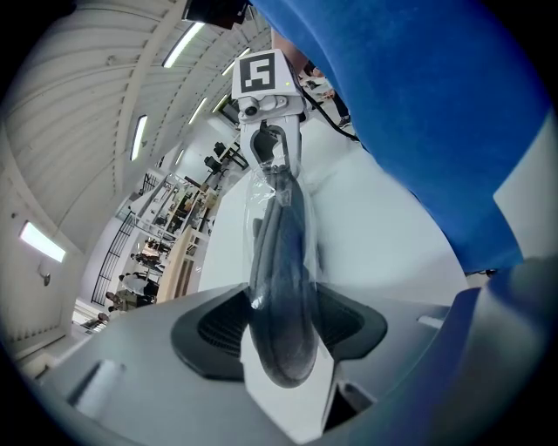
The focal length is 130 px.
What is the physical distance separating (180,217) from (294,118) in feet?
14.225

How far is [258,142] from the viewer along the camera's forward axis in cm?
21.0

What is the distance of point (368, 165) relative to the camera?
0.190 m

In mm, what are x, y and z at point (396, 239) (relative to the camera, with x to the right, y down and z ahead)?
(138, 22, 122)

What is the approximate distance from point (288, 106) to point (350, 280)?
0.256m

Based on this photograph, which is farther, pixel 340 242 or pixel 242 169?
pixel 242 169

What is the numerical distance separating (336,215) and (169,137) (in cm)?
595.0

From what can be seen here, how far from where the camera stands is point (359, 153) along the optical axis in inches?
8.35

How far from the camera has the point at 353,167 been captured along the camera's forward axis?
0.209m

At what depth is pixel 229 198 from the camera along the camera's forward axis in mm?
612

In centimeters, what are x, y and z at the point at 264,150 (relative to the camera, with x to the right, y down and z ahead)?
(-2.5, -13.0, 22.6)

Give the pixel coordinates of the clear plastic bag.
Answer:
[258, 200]

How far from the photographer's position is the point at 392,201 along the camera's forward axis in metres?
0.142

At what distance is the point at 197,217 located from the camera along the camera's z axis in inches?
153.86

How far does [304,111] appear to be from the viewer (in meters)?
0.170

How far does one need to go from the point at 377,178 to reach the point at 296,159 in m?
0.129
